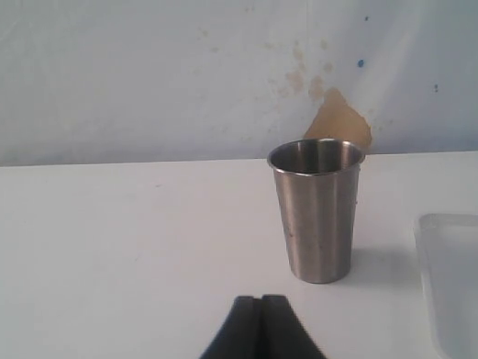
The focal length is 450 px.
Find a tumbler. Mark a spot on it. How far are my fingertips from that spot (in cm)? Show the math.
Where the fingertips would meet: pixel (259, 320), depth ~ 12.0 cm
Tumbler: pixel (316, 211), depth ~ 39.3 cm
Forward = object depth - fingertip depth = 39.3 - 12.0 = 27.3 cm
Right of the fingertips ~ 5.4 cm
Down from the fingertips ~ -2.2 cm
Distance = sqrt(forward**2 + right**2 + down**2) = sqrt(27.3**2 + 5.4**2 + (-2.2)**2) = 27.9 cm
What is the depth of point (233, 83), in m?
0.733
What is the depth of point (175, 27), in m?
0.704
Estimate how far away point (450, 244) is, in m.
0.472
